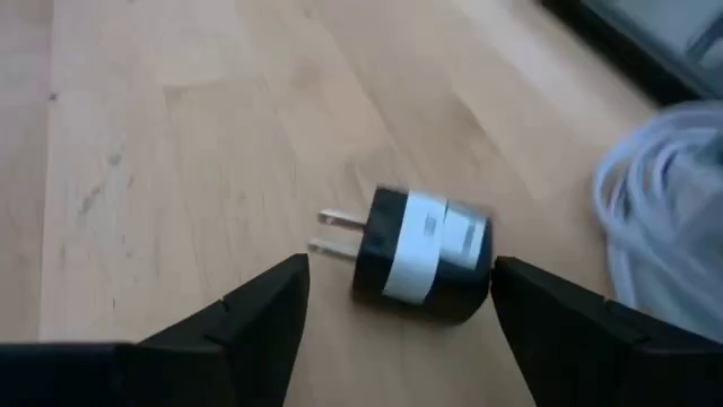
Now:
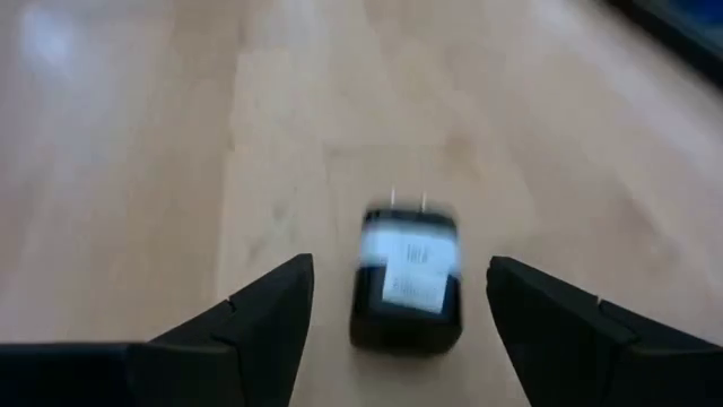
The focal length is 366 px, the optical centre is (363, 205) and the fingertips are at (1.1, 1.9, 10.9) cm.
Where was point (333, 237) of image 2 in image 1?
[179, 181]
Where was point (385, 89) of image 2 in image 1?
[230, 22]
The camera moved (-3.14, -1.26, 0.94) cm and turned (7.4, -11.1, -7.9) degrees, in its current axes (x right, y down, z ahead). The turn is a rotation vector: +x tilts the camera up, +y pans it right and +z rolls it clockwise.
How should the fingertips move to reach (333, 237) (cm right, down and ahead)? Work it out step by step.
In image 1: (179, 181)
Lens distortion: small
Without the rotation = (179, 181) rotated by (-7.4, 11.1, 7.9) degrees = (263, 210)
Shift in x = 263 − 333 = -70 px
Pixels from centre = 263 − 363 = -100 px
Depth = (focal length × move right − pixels from centre × move ahead) ÷ shift = (366 × (-3.14) − (-100) × 0.94) ÷ (-70) = (-1149.24 − (-94)) ÷ (-70) = -1055.24 ÷ (-70) = 15.1 cm
Right of the camera = (x − centre x) × depth ÷ focal length = (333 − 363) × 15.1 ÷ 366 = -1.2 cm
Down from the camera = (y − centre y) × depth ÷ focal length = (237 − 205) × 15.1 ÷ 366 = 1.3 cm
Offset = (right, down, depth) − fingertips = (-1.2, 1.3, 15.1) − (1.1, 1.9, 10.9) = (-2.3, -0.6, 4.2) cm
Would closing now pinch that exact spot? no
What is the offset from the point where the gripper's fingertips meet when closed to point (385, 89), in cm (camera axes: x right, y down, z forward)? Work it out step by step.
In image 1: (230, 22)
Lens distortion: small
Without the rotation = (230, 22) rotated by (-7.4, 11.1, 7.9) degrees = (331, 74)
Shift in x = 331 − 385 = -54 px
Pixels from centre = 331 − 363 = -32 px
Depth = (focal length × move right − pixels from centre × move ahead) ÷ shift = (366 × (-3.14) − (-32) × 0.94) ÷ (-54) = (-1149.24 − (-30.08)) ÷ (-54) = -1119.16 ÷ (-54) = 20.7 cm
Right of the camera = (x − centre x) × depth ÷ focal length = (385 − 363) × 20.7 ÷ 366 = 1.2 cm
Down from the camera = (y − centre y) × depth ÷ focal length = (89 − 205) × 20.7 ÷ 366 = -6.6 cm
Offset = (right, down, depth) − fingertips = (1.2, -6.6, 20.7) − (1.1, 1.9, 10.9) = (0.1, -8.5, 9.8) cm
Would closing now pinch that exact spot? no
